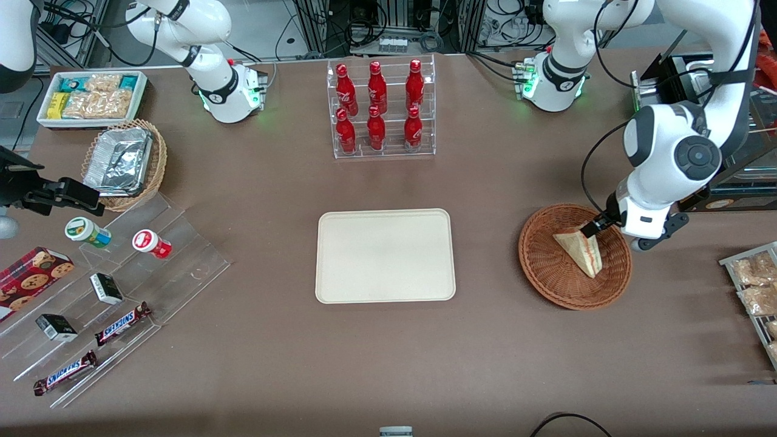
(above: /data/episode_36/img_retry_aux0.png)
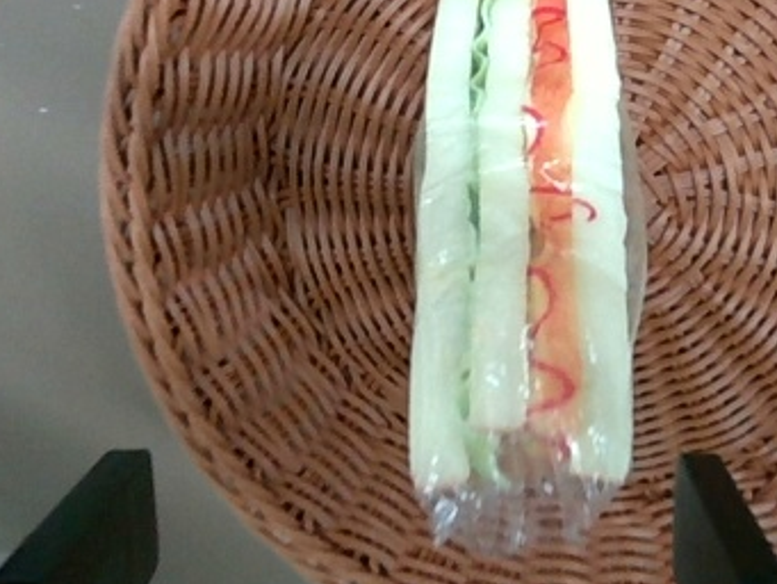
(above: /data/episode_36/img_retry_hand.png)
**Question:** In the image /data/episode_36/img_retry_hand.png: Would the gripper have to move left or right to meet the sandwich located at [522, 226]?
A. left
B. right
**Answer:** B.

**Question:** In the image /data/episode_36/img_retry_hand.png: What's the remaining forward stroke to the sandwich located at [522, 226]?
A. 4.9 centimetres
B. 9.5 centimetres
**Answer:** A.

